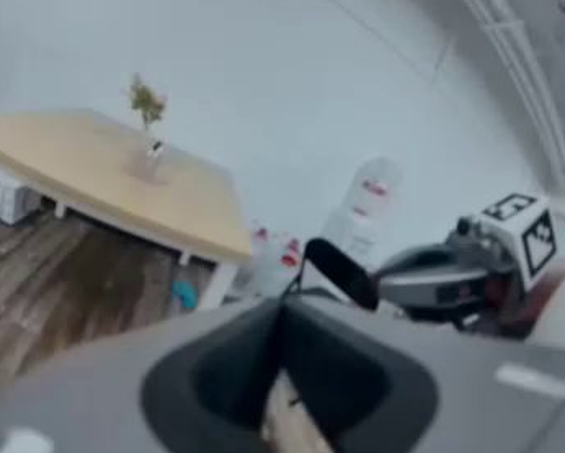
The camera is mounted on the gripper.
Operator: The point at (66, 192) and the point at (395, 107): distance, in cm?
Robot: 212.5 cm
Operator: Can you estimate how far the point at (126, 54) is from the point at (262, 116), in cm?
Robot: 93.2 cm
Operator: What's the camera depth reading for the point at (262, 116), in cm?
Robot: 147.2 cm
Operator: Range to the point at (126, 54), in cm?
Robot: 106.2 cm
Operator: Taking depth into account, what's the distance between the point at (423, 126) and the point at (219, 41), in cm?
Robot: 183.8 cm
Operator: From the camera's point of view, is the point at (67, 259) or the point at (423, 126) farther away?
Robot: The point at (423, 126)
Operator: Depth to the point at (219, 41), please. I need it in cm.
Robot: 118.3 cm
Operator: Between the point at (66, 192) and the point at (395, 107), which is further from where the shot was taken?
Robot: The point at (395, 107)
